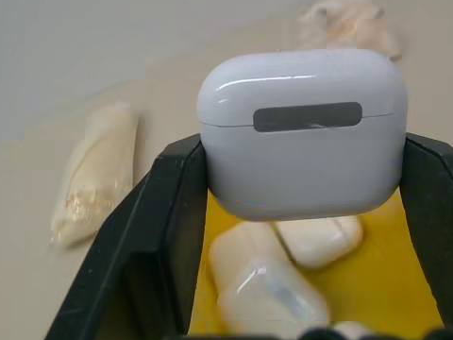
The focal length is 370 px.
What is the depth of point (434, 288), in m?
0.07
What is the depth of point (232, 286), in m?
0.18
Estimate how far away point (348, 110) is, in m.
0.08
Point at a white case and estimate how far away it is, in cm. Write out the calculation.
Location: (302, 130)
Edges: (202, 141), (404, 129)
Span in pixels = sqrt((404 - 202)^2 + (141 - 129)^2) = 202 px
True span: about 4.7 cm
Distance = focal length * true span / span in pixels = 370 * 4.7 / 202 = 8.6 cm
